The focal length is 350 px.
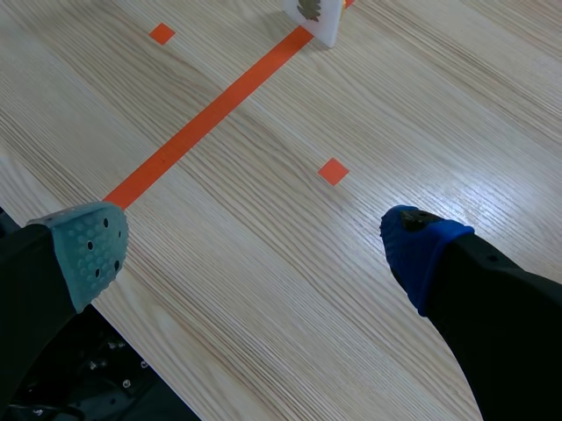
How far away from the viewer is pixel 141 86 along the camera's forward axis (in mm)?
324

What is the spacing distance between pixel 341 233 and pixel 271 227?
58 millimetres

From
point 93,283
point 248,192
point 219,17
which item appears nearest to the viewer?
point 93,283

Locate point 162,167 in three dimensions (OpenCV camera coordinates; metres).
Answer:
(-0.107, -0.035, 0.299)

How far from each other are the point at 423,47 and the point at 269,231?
247 mm

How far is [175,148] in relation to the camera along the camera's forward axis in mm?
305

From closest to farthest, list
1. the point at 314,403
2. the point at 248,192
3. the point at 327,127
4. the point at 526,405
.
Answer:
the point at 526,405, the point at 314,403, the point at 248,192, the point at 327,127

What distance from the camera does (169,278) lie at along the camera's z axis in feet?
0.889

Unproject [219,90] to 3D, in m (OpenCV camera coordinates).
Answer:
(-0.063, -0.111, 0.324)

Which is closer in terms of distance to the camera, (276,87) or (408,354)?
(408,354)

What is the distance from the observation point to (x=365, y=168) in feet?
0.996

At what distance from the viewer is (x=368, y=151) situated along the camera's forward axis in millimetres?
309

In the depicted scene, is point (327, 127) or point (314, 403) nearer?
point (314, 403)

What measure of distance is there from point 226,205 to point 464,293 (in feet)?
0.758

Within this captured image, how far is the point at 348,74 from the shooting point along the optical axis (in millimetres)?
334

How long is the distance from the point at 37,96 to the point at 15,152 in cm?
5.8

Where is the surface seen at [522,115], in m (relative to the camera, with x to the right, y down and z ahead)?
(0.226, -0.089, 0.325)

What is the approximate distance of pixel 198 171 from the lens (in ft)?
0.981

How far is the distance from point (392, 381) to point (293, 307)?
0.295ft

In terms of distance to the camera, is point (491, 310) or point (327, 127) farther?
point (327, 127)

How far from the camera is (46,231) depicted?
0.269 feet

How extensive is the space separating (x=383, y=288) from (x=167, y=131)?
231 millimetres

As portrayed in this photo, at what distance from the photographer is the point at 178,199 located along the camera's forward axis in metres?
0.291
